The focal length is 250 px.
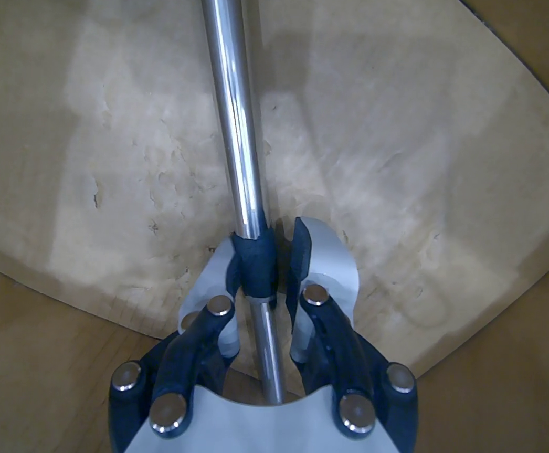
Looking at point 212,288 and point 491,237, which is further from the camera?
point 491,237

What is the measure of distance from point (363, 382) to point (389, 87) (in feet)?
0.43

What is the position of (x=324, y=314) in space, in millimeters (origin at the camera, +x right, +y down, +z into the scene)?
(16, 30, 84)

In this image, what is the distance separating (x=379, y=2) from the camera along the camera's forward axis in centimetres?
11.0

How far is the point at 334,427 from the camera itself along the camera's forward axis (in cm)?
6.1

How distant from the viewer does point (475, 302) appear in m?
0.17

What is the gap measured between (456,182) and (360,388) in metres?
0.13

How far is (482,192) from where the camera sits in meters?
0.14

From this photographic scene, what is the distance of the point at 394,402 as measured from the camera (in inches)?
2.69

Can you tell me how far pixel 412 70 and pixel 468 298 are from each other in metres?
0.15

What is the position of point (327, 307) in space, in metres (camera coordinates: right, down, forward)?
(0.017, 0.028, 0.085)

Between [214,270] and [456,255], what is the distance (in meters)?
0.15

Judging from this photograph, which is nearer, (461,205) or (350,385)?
(350,385)

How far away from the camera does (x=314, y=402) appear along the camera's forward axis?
0.211ft

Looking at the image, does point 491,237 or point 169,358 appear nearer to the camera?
point 169,358

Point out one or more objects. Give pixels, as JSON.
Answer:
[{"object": "metal rod", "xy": [233, 107]}, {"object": "box", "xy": [50, 370]}]

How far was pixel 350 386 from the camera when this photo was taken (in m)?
0.07

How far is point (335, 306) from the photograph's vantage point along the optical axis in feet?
0.28
